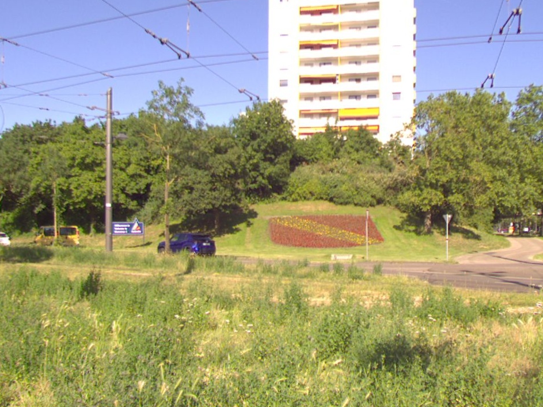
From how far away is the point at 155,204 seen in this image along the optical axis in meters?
55.7

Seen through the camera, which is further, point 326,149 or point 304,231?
point 326,149

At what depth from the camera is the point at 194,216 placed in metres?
44.0

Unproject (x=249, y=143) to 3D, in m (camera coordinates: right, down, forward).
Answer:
(-2.01, -5.30, 52.89)

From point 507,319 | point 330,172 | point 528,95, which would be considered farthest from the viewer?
point 528,95

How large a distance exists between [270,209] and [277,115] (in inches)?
335

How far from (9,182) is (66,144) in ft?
61.6

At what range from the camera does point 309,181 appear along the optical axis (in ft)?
180

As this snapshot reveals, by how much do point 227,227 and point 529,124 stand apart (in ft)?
143

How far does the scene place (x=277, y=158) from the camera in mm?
53883

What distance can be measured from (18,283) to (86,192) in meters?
41.6

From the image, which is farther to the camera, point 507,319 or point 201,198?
point 201,198

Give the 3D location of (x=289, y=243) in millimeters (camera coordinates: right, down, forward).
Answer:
(1460, 2981, 43919)

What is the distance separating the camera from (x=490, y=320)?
9.06 meters

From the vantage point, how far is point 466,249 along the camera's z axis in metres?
45.4

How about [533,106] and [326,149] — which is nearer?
[326,149]

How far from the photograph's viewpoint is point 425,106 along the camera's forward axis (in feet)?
152

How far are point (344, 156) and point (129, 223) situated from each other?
22858 millimetres

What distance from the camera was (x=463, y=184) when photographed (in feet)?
150

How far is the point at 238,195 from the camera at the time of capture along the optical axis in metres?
47.7

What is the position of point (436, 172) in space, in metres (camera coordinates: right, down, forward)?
(13.64, -2.50, 46.69)

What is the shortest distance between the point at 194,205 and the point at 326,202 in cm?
1570

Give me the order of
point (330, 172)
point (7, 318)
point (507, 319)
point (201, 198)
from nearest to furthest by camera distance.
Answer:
point (7, 318)
point (507, 319)
point (201, 198)
point (330, 172)
